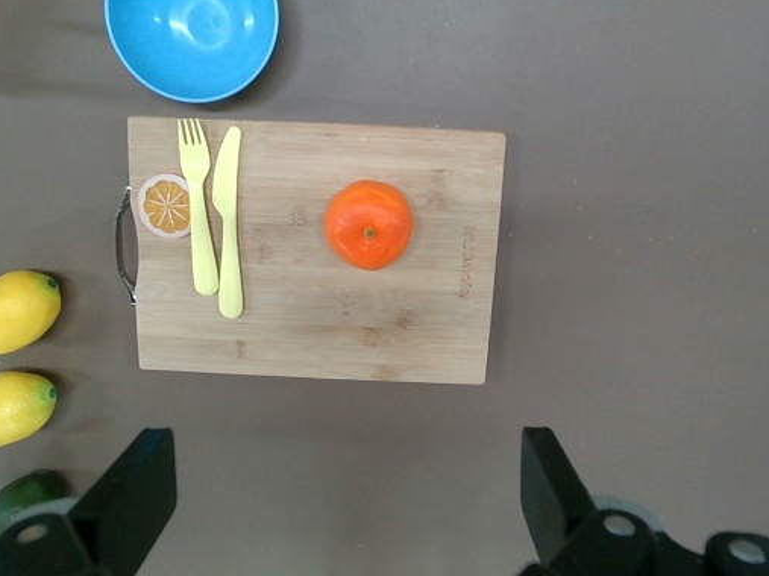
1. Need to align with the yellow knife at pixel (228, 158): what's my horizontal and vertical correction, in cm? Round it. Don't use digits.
left thirteen centimetres, up eight centimetres
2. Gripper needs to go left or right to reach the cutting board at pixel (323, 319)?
left
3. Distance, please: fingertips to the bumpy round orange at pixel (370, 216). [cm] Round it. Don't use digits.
thirty-one centimetres
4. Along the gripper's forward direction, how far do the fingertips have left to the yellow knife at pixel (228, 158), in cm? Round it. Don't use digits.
thirty-six centimetres
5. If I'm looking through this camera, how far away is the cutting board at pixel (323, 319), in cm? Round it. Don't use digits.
fifty-five centimetres
